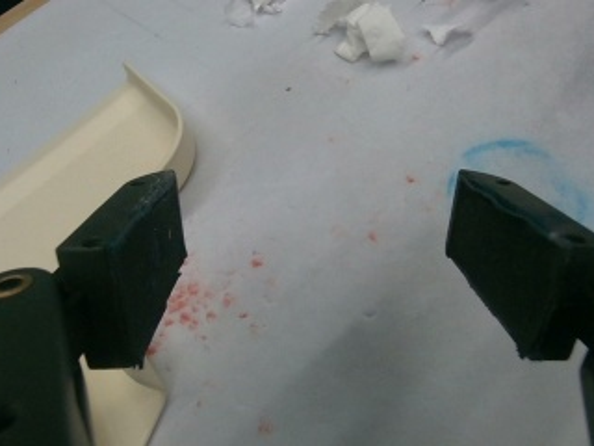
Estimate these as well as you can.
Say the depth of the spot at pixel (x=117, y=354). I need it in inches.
3 inches

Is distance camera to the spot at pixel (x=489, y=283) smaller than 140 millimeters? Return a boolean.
true

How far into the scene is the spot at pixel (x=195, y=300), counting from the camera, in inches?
6 inches

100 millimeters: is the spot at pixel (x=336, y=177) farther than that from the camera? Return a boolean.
true

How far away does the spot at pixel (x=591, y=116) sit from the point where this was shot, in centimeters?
16 centimeters

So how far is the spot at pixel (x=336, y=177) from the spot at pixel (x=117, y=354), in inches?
5 inches

